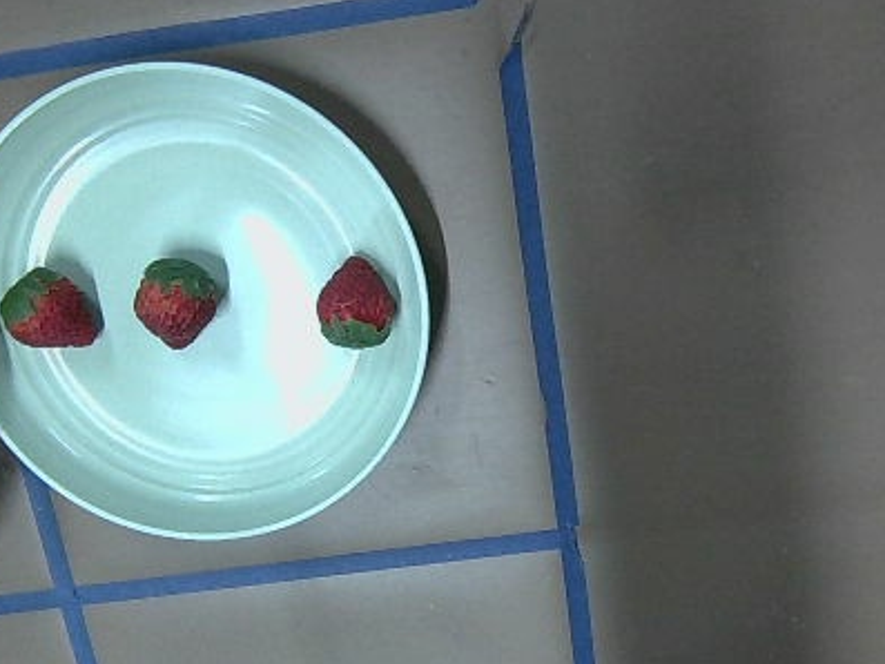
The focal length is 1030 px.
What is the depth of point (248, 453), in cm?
45.5
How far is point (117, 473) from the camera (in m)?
0.45
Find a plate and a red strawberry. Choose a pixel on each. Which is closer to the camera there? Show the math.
Plate: at (226, 437), depth ≈ 45.4 cm
Red strawberry: at (43, 306), depth ≈ 41.0 cm
Compare the depths: 41.0 < 45.4
Closer: red strawberry
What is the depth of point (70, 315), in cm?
41.8
